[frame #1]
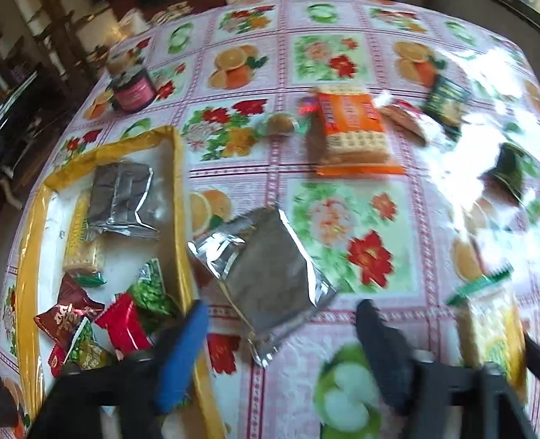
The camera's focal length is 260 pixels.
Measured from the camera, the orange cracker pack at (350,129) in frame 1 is 20 cm away.
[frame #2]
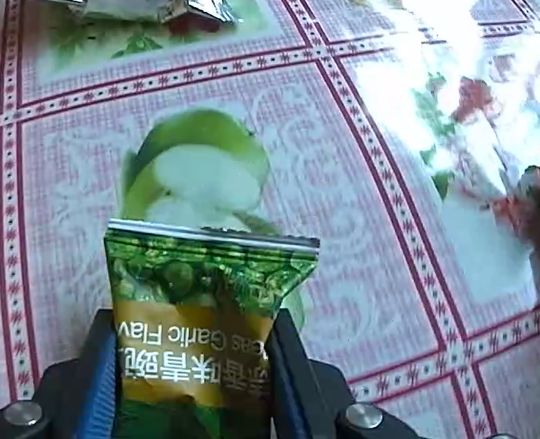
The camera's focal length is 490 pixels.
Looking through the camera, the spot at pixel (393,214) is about 15 cm away.
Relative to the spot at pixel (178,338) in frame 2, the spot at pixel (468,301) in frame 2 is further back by 3 cm.
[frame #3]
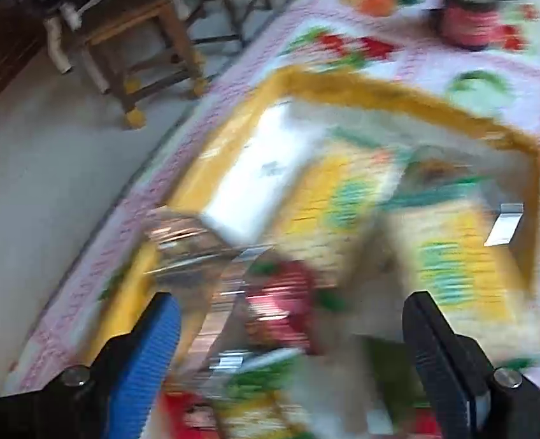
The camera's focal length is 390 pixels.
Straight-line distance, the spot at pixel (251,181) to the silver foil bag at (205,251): 8 cm.
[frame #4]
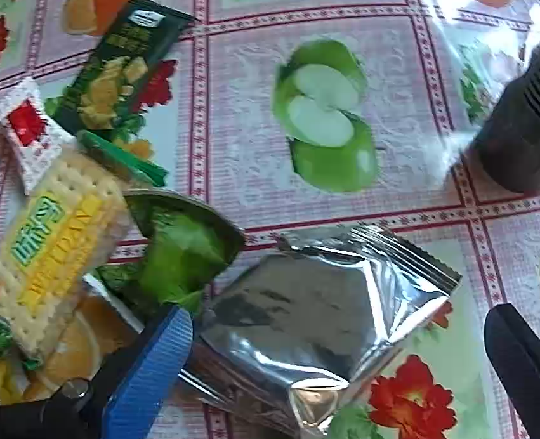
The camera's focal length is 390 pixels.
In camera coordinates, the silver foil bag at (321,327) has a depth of 13 cm.
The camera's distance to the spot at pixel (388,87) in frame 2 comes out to 17 cm.
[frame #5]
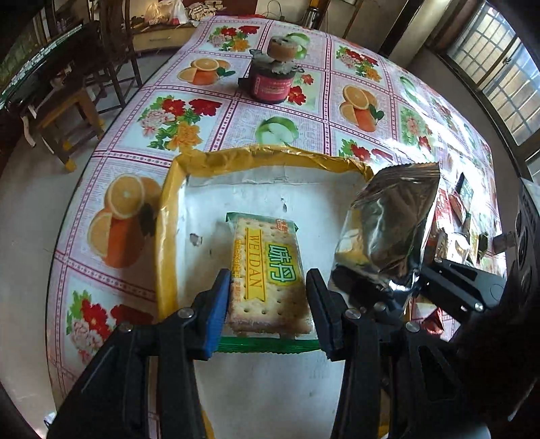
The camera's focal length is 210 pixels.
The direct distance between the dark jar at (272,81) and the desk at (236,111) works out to 6 cm.
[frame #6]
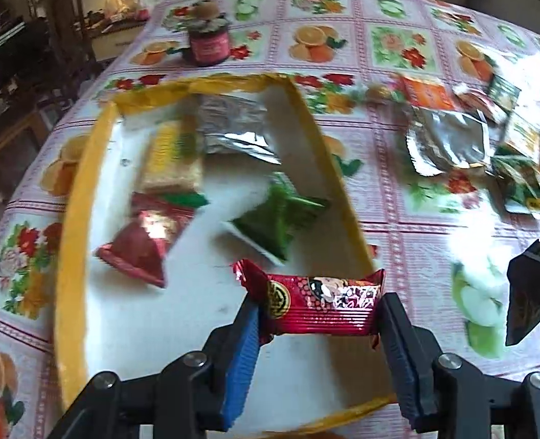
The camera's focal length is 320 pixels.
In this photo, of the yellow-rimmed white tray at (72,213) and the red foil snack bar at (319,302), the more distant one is the yellow-rimmed white tray.
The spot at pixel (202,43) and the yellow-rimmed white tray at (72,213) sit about 27 cm from each other.
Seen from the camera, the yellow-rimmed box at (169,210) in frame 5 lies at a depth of 13 cm.
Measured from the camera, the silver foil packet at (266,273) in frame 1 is 16 cm away.
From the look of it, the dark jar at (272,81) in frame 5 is 20 cm from the camera.
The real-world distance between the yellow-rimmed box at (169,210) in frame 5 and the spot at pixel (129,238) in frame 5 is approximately 6 cm.
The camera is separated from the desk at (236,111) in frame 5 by 22 cm.
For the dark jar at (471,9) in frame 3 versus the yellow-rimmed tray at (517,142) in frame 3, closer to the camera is the yellow-rimmed tray.
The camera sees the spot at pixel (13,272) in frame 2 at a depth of 13 cm.
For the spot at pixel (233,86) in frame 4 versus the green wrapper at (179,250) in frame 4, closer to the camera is the green wrapper at (179,250) in frame 4.
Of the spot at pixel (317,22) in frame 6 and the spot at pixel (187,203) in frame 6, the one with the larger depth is the spot at pixel (317,22) in frame 6.
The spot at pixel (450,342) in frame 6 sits 16 cm from the camera.
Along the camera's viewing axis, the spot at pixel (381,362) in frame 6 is 16 cm out.
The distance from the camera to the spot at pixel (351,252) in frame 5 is 13 cm.
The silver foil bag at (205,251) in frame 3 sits 18 cm from the camera.
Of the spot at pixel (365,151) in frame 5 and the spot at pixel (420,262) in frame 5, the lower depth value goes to the spot at pixel (420,262) in frame 5.
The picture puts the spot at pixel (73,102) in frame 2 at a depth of 16 cm.
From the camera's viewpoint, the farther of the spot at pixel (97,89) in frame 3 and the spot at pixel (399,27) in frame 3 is the spot at pixel (97,89) in frame 3.
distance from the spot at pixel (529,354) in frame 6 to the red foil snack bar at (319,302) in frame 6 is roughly 18 cm
